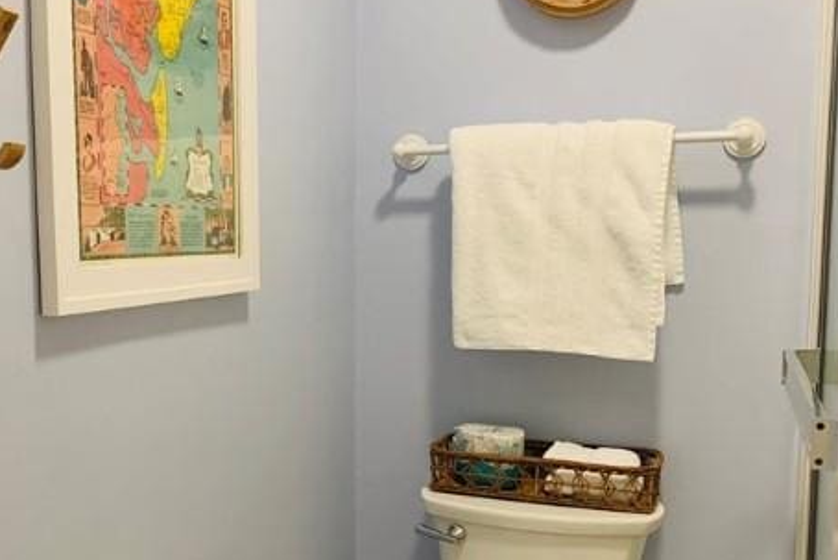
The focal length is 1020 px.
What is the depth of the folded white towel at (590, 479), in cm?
185.3
